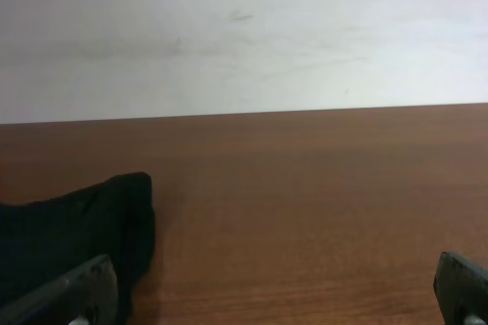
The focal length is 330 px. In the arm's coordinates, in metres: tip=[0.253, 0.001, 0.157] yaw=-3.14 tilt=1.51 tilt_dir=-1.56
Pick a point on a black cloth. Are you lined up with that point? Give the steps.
Black cloth: pixel (20, 244)
Where the gripper would land if lowered straight down: below the picture
Gap right in the picture ≈ -0.250 m
Gap up in the picture ≈ 0.158 m
Picture right, in the arm's axes = (cos(yaw), sin(yaw)) = (cos(-3.14), sin(-3.14)) = (-1.000, -0.002)
Picture up, in the arm's axes = (-sin(yaw), cos(yaw)) = (0.002, -1.000)
Move = gap right × picture right + gap up × picture up = -0.250 × (-1.000, -0.002) + 0.158 × (0.002, -1.000) = (0.250, -0.158) m
Target = tip + move = (0.253, 0.001) + (0.250, -0.158) = (0.503, -0.157) m
Distance to move = √(0.250² + (-0.158)²) = 0.296 m
Lined up (within 0.02 m)? 0.296 ≥ 0.02, so no
